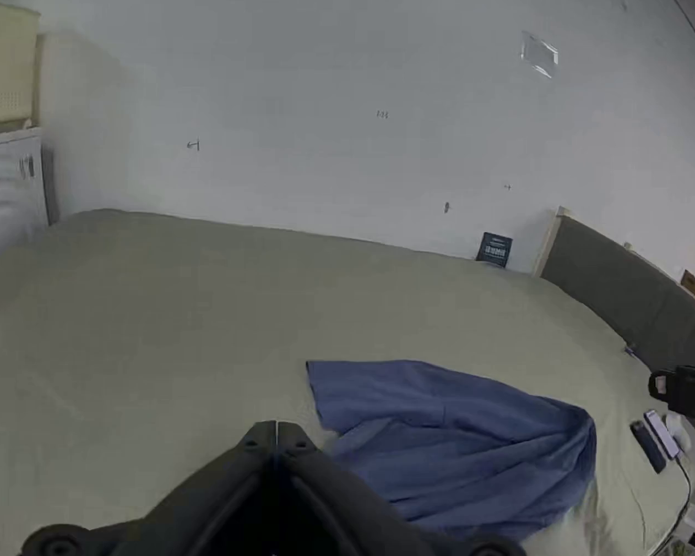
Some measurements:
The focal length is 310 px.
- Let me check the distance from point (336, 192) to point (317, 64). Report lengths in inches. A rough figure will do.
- 18in
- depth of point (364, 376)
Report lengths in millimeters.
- 440mm
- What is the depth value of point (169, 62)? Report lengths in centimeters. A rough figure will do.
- 78cm
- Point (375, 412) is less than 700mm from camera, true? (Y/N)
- Y
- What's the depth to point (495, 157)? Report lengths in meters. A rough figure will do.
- 1.14m
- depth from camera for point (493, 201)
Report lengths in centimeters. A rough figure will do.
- 122cm
